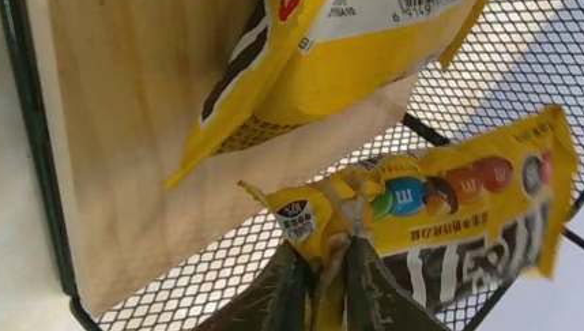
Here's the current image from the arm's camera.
Input: what is distance of pixel (279, 301) to the camera
Reply in plain English.
Output: The camera is separated from pixel (279, 301) by 0.098 metres.
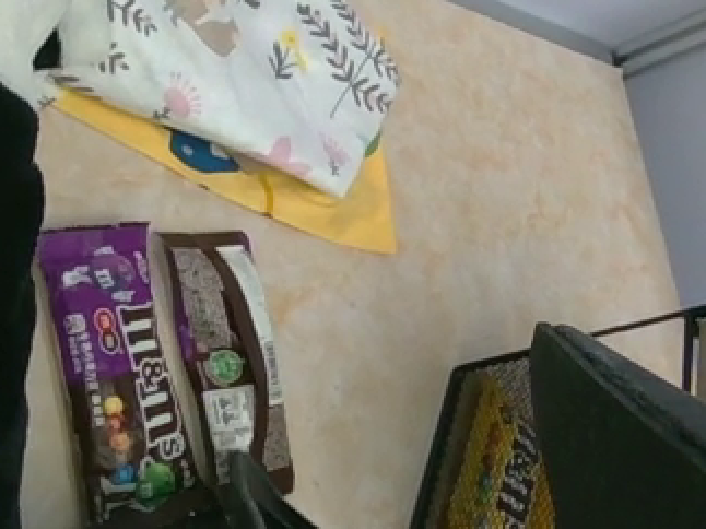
Input: what is distance of pixel (252, 261) to the camera
Reply in plain English.
Output: The camera is separated from pixel (252, 261) by 0.501 metres.
